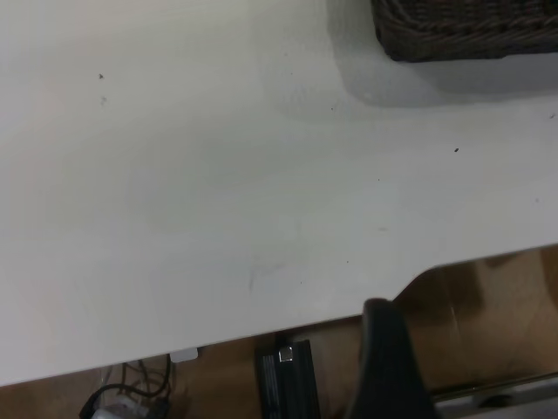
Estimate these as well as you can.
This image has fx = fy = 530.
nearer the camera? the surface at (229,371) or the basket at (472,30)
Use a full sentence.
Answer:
From the camera's viewpoint, the closer of the surface at (229,371) and the basket at (472,30) is the basket at (472,30).
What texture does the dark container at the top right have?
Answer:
It has a woven, wicker-like texture.
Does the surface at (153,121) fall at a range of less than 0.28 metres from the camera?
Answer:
no
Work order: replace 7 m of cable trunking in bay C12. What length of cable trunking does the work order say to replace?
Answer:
7 m
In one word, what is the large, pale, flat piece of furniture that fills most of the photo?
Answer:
Table
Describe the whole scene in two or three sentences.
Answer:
A pale tabletop with a few dark specks fills most of the view, and a dark woven container sits partly in view at the top right. Below the table's edge there is a brown surface with black cables at the lower left, a long black object near the middle and a blurry dark shape to its right.
